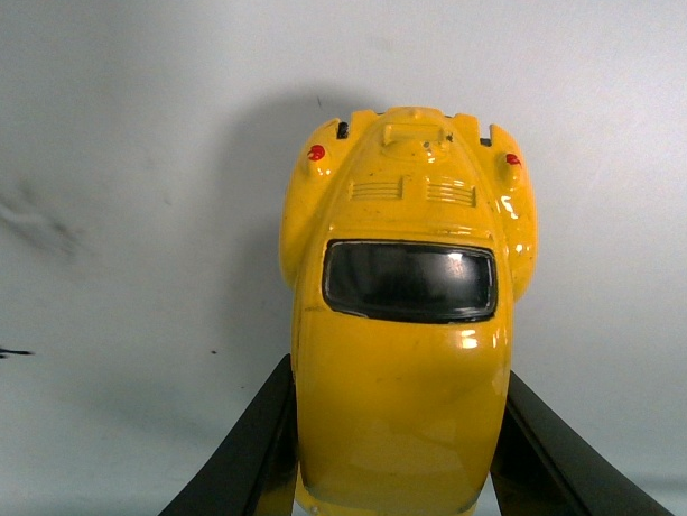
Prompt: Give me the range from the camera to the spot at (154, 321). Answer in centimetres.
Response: about 13.4 cm

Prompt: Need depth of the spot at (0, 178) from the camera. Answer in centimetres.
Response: about 11.9 cm

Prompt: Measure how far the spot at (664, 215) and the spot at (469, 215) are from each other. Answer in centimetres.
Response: about 8.1 cm

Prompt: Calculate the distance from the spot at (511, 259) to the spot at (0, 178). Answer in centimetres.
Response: about 13.0 cm

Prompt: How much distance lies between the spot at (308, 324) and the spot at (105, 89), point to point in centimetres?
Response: about 8.6 cm

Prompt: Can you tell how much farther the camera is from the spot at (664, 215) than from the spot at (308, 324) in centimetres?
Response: about 4.9 cm

